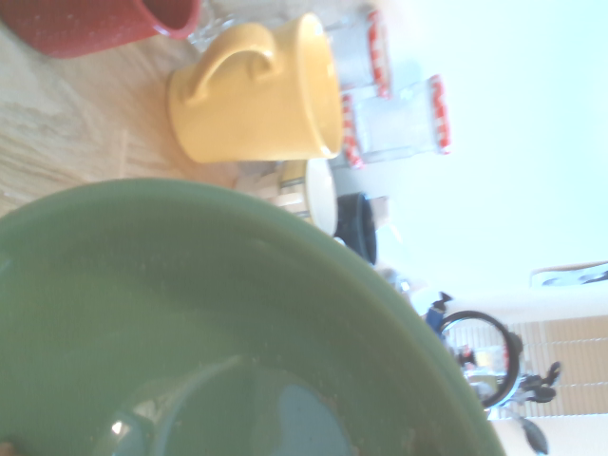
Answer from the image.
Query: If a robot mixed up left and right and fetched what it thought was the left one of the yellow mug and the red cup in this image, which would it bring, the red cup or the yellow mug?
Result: The yellow mug.
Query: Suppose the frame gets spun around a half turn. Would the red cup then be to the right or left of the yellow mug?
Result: Right.
